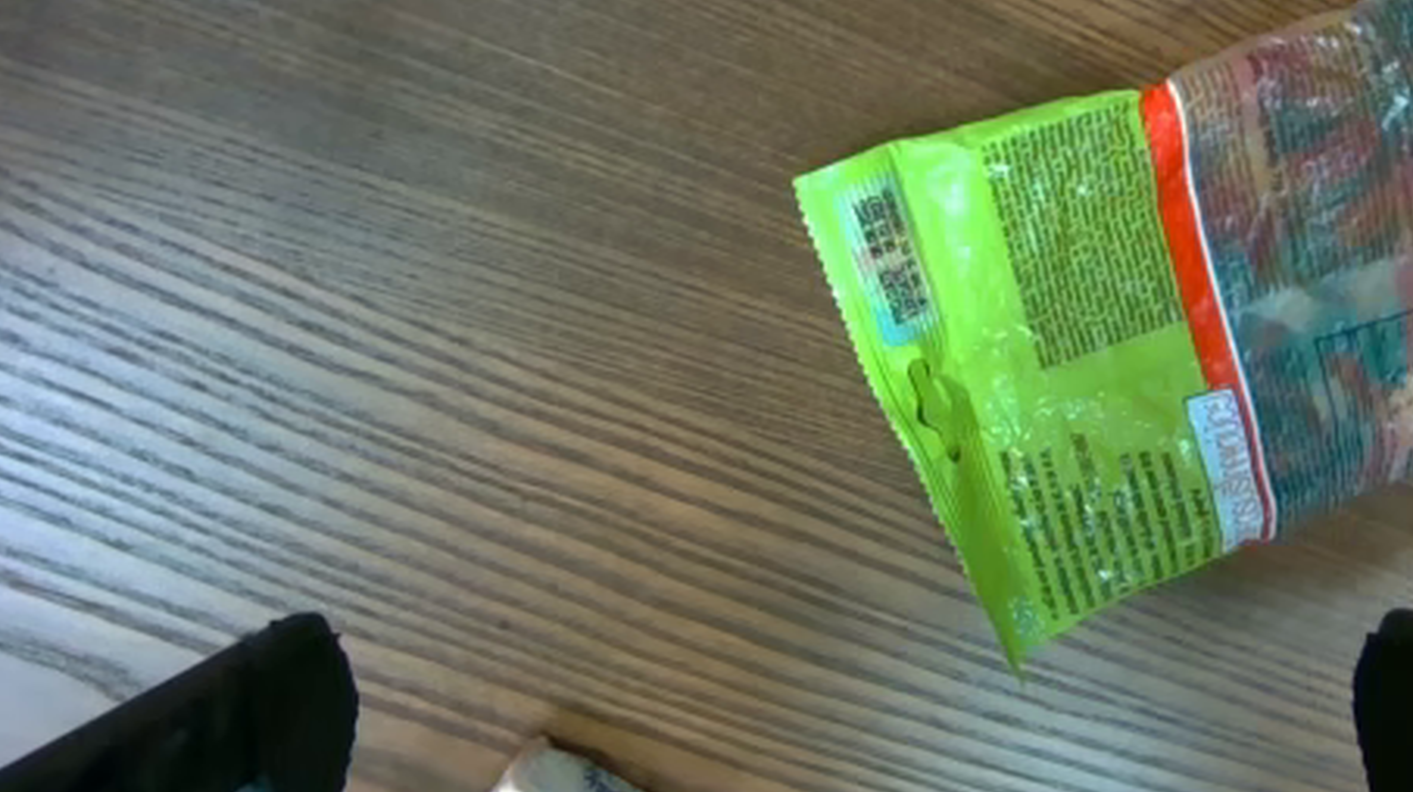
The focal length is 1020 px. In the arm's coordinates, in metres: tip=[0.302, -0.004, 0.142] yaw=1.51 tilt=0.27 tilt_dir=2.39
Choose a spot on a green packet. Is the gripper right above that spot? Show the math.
Green packet: pixel (1180, 279)
Where the gripper would land: (747, 291)
Gap right in the picture ≈ 0.104 m
Gap up in the picture ≈ 0.003 m
Picture right, in the arm's axes = (cos(yaw), sin(yaw)) = (cos(1.51), sin(1.51)) = (0.061, 0.998)
Picture up, in the arm's axes = (-sin(yaw), cos(yaw)) = (-0.998, 0.061)
Move = gap right × picture right + gap up × picture up = 0.104 × (0.061, 0.998) + 0.003 × (-0.998, 0.061) = (0.003, 0.104) m
Goal = tip + move = (0.302, -0.004) + (0.003, 0.104) = (0.305, 0.100) m
Distance to move = √(0.003² + 0.104²) = 0.104 m
Lined up (within 0.02 m)? 0.104 ≥ 0.02, so no
